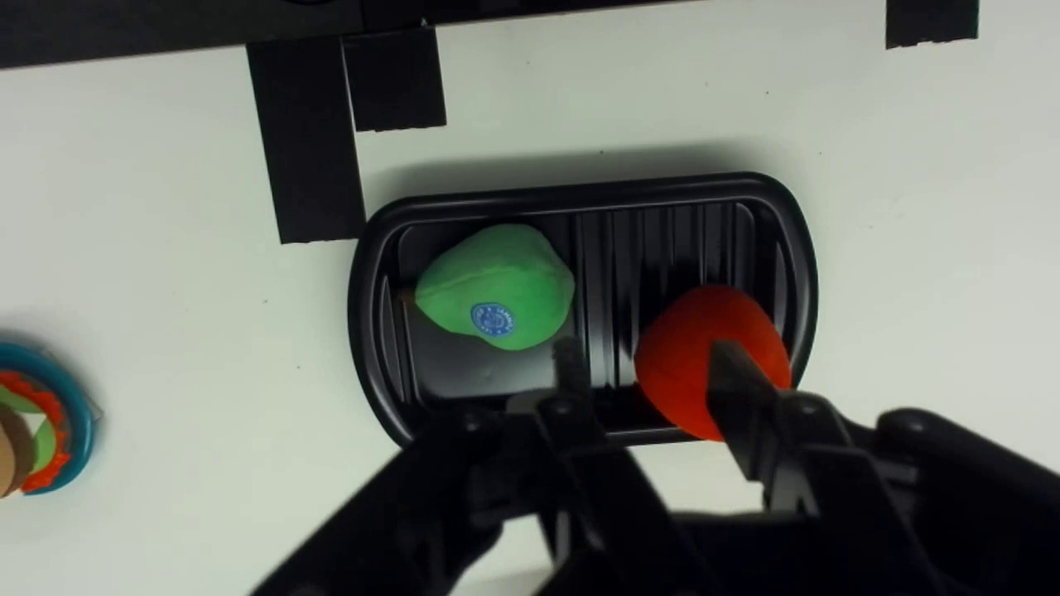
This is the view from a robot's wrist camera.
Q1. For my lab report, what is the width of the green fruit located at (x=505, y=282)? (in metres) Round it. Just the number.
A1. 0.07

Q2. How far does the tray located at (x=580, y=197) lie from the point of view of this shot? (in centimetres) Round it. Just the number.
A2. 32

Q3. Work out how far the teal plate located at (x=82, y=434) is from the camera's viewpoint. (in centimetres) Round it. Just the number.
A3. 35

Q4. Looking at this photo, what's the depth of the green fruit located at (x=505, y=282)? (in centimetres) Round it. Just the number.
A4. 29

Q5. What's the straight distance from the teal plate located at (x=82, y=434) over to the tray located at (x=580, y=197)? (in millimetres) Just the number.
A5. 319

